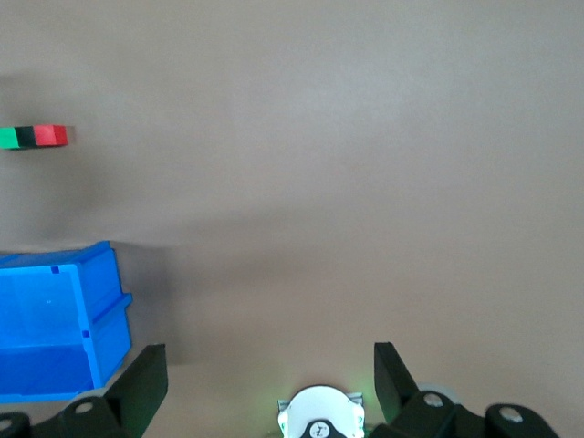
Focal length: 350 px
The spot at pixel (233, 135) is 0.000m above the work surface.
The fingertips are 0.528m off the work surface.
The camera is 0.675m above the work surface.
